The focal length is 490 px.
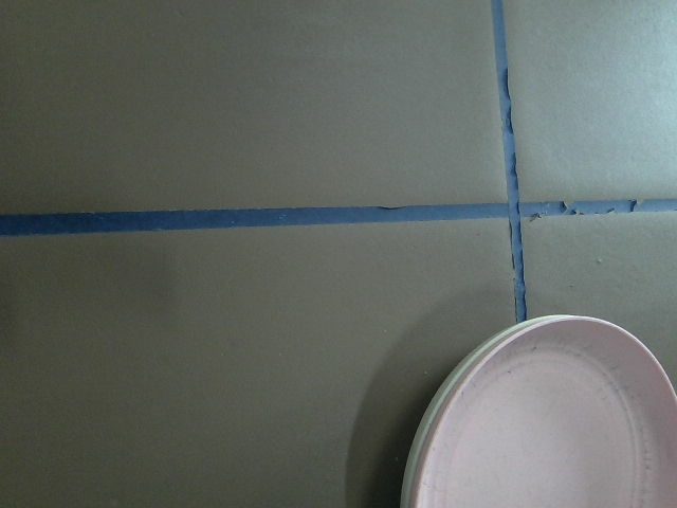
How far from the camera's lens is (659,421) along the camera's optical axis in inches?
13.77

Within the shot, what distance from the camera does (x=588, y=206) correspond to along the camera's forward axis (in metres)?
0.370

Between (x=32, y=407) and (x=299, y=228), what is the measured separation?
0.157m

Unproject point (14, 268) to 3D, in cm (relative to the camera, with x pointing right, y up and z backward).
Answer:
(-14.9, -0.5, -22.6)

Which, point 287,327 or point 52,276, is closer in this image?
point 52,276

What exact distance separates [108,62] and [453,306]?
0.788ft

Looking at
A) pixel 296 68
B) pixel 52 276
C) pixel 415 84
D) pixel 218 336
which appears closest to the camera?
pixel 52 276

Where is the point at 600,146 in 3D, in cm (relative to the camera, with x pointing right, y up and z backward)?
(20.1, 8.5, -37.7)

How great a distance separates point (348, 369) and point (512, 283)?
5.25 inches

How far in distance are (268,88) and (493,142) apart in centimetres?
15.8

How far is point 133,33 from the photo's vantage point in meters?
0.249

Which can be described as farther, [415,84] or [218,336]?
[415,84]

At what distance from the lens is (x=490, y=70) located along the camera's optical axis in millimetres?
337

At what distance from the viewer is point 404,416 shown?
11.90 inches

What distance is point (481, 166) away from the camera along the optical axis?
1.089 feet

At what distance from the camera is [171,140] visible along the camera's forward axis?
25.4cm

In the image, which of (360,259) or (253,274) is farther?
(360,259)

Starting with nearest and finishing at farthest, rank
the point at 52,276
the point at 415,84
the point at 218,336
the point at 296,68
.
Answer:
1. the point at 52,276
2. the point at 218,336
3. the point at 296,68
4. the point at 415,84

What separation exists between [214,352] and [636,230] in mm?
337

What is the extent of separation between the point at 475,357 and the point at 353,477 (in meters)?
0.100

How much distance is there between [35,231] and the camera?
0.229 metres

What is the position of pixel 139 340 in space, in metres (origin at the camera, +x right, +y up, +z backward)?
(-0.100, -0.042, -0.245)

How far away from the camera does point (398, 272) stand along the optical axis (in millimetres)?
304
